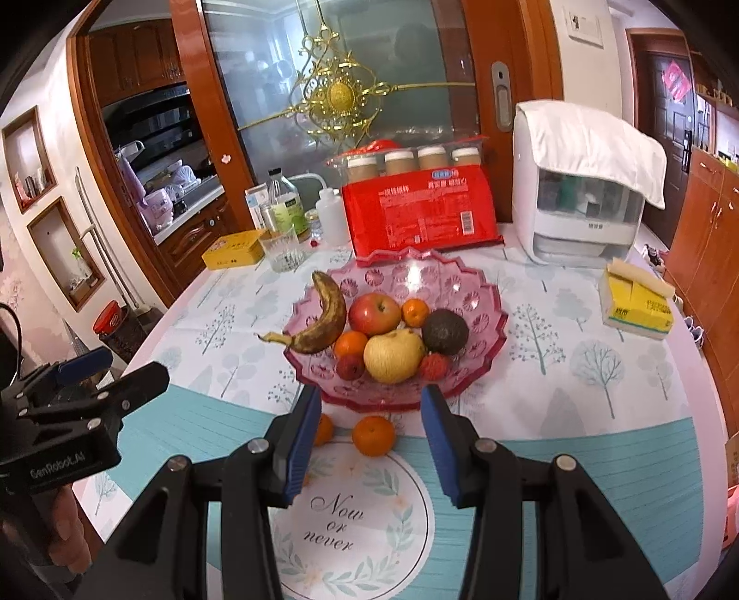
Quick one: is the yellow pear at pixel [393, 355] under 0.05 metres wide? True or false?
False
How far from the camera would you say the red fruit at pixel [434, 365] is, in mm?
300 millimetres
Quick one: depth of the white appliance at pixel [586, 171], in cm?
28.2 centimetres
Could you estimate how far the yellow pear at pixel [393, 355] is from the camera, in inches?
12.0 inches
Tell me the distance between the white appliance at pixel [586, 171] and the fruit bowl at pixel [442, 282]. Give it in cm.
29.4 centimetres
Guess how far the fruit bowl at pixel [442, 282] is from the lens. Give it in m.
0.408 metres
